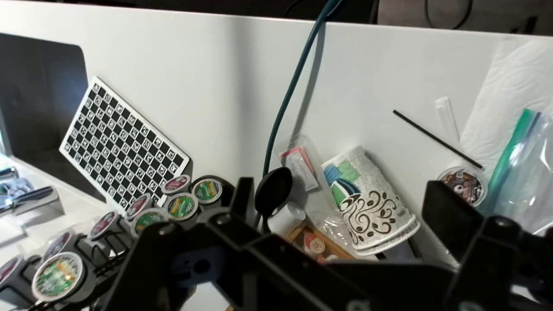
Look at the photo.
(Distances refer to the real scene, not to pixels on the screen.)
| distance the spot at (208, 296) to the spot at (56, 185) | 0.610 metres |
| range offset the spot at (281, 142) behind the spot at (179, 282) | 0.389 metres |
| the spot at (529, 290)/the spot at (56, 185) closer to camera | the spot at (529, 290) |
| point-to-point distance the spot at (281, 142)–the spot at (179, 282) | 0.396 metres |
